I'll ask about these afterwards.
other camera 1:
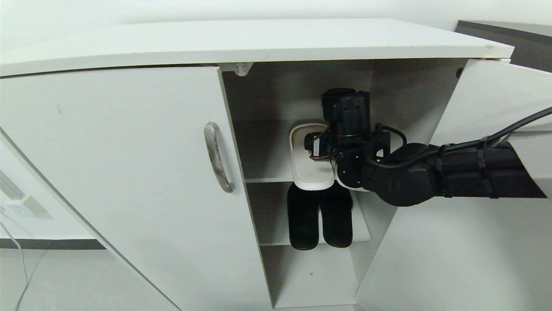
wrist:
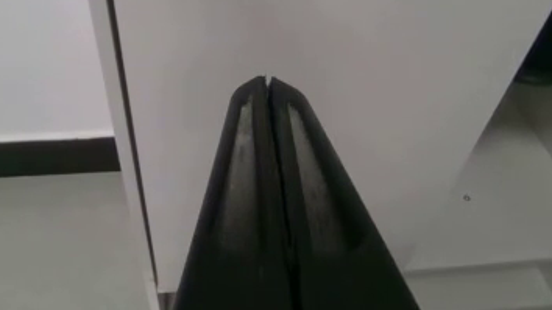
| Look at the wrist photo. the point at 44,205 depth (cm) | 71 |
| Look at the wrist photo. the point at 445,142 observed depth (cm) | 38 |
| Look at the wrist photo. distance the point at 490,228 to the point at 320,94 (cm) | 37 |
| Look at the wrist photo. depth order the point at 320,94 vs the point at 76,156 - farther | point at 76,156 |
